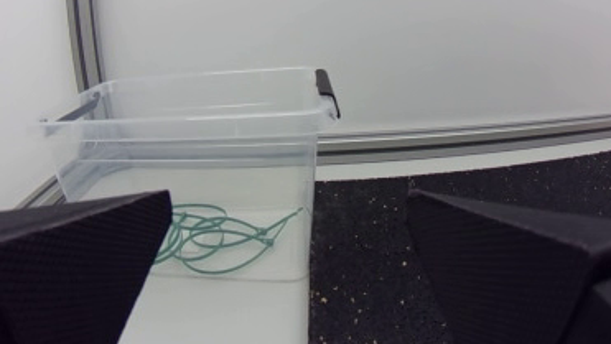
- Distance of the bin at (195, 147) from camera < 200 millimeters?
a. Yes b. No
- b.
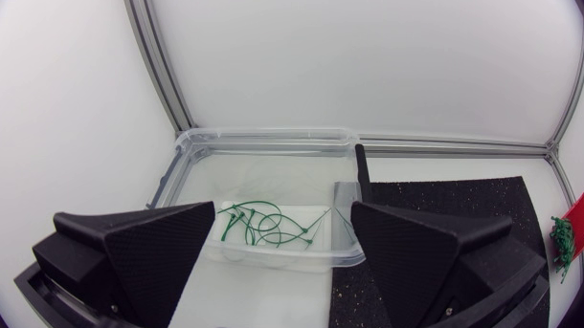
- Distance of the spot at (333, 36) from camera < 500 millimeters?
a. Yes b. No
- a.
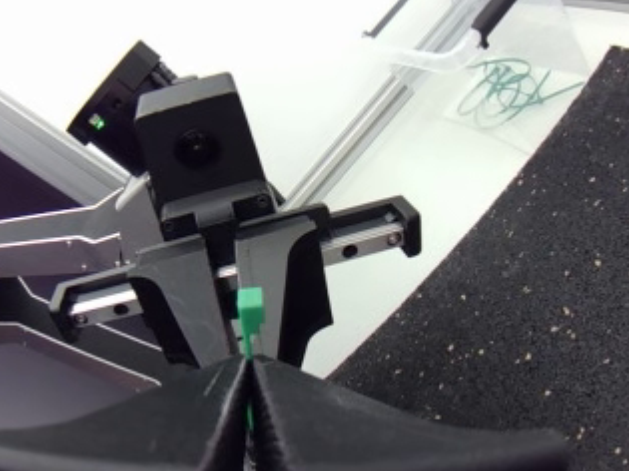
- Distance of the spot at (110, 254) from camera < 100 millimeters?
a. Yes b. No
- b.
